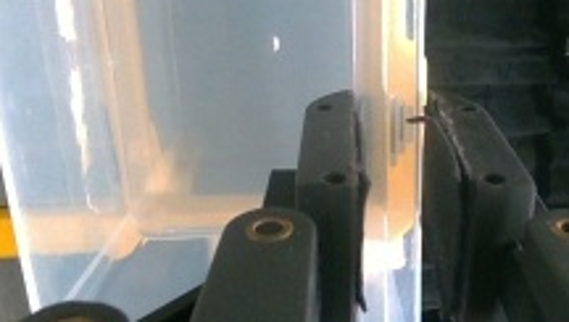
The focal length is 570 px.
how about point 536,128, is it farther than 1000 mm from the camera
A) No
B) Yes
B
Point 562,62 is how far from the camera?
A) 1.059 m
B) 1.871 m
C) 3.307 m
B
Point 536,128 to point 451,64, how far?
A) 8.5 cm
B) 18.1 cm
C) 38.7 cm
C
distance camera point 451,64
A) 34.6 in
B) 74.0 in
B
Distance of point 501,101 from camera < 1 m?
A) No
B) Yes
A
